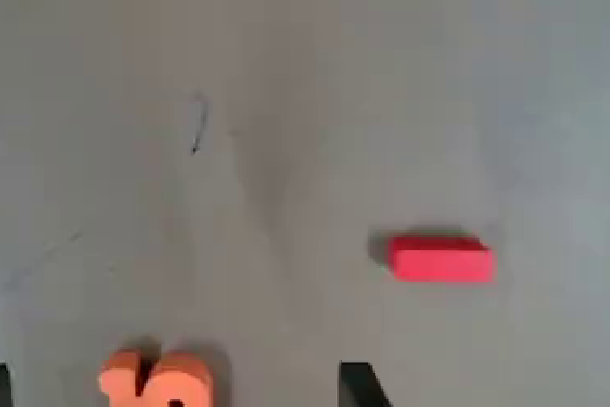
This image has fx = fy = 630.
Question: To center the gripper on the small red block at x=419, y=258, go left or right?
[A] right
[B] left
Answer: [A] right

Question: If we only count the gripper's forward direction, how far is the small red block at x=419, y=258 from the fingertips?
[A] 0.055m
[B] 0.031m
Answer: [A] 0.055m

